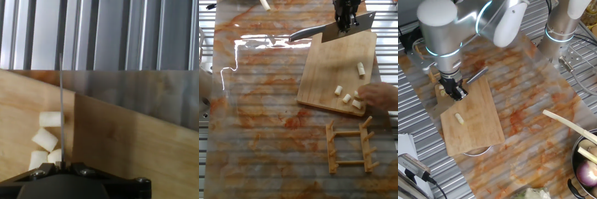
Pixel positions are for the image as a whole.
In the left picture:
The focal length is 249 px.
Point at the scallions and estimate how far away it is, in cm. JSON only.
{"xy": [46, 137], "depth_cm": 28.1}
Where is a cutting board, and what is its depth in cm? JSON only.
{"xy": [148, 149], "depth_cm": 28.9}
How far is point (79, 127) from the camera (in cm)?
29.3
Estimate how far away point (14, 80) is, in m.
0.296
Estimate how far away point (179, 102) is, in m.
0.307
